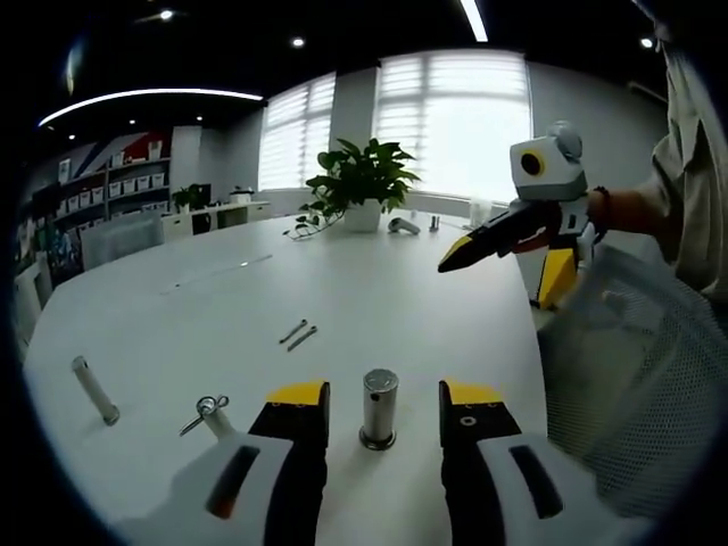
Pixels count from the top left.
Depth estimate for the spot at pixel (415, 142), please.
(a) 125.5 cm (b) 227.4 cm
b
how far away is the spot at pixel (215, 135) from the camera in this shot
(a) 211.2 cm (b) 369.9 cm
b
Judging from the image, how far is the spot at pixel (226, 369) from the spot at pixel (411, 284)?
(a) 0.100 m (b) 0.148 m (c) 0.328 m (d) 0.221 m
c
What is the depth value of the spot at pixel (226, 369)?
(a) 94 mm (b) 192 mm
b
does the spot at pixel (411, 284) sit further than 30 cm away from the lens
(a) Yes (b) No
a
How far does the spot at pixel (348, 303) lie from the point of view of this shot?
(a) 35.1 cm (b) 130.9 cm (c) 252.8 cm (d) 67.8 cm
a
